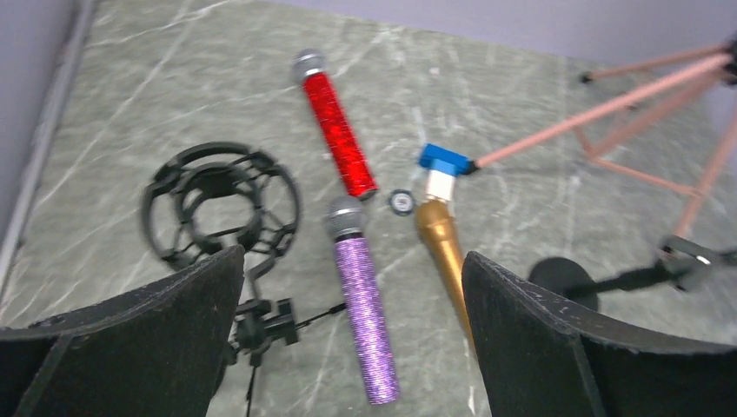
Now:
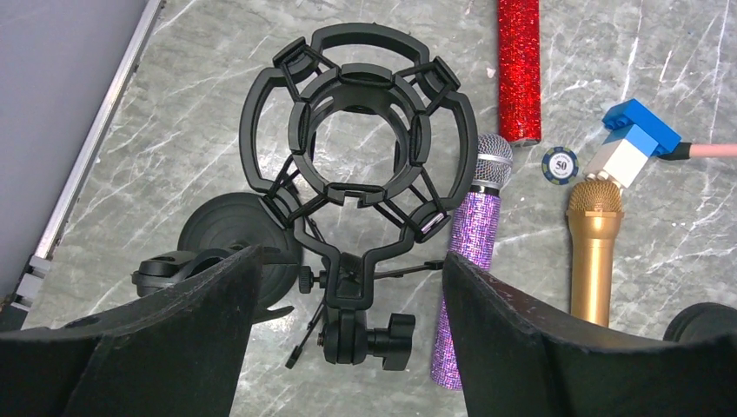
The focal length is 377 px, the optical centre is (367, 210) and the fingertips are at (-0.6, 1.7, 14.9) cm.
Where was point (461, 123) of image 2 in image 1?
[288, 183]
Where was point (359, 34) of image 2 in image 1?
[203, 150]
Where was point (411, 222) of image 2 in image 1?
[271, 249]
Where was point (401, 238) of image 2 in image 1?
[270, 259]
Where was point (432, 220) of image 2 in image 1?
[284, 238]
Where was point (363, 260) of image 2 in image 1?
[247, 275]
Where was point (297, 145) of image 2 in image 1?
[182, 218]
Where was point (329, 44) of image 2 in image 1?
[187, 161]
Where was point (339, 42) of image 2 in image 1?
[193, 158]
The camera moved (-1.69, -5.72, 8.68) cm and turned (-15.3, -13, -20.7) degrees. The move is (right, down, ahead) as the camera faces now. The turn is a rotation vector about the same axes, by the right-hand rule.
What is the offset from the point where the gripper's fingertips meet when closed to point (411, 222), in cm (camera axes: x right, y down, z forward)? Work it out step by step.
Same point in image 1: (271, 249)
Lens distortion: small
With the camera's turn undone = (271, 249) rotated by (15.3, 13, 20.7) degrees = (367, 129)
Parallax in y = 129 - 222 = -93 px
Pixels from centre = 129 - 210 = -81 px
Depth = (focal length * move down - pixels from centre * move ahead) / parallax = (377 * (-5.72) - (-81) * 8.68) / (-93) = (-2156.44 - (-703.08)) / (-93) = -1453.36 / (-93) = 15.6 cm
Right of the camera = (x - centre x) * depth / focal length = (411 - 367) * 15.6 / 377 = 1.8 cm
Down from the camera = (y - centre y) * depth / focal length = (222 - 210) * 15.6 / 377 = 0.5 cm
From the fingertips = (right, down, depth) - fingertips = (1.8, 0.5, 15.6) - (-0.6, 1.7, 14.9) = (2.4, -1.2, 0.7) cm
Would closing now pinch that exact spot? maybe
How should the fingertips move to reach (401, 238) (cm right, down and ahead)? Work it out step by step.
Same point in image 1: (270, 259)
Lens distortion: small
With the camera's turn undone = (270, 259) rotated by (15.3, 13, 20.7) degrees = (363, 138)
Parallax in y = 138 - 238 = -100 px
Pixels from centre = 138 - 210 = -72 px
Depth = (focal length * move down - pixels from centre * move ahead) / parallax = (377 * (-5.72) - (-72) * 8.68) / (-100) = (-2156.44 - (-624.96)) / (-100) = -1531.48 / (-100) = 15.3 cm
Right of the camera = (x - centre x) * depth / focal length = (401 - 367) * 15.3 / 377 = 1.4 cm
Down from the camera = (y - centre y) * depth / focal length = (238 - 210) * 15.3 / 377 = 1.1 cm
From the fingertips = (right, down, depth) - fingertips = (1.4, 1.1, 15.3) - (-0.6, 1.7, 14.9) = (2.0, -0.6, 0.4) cm
Would closing now pinch that exact spot? maybe
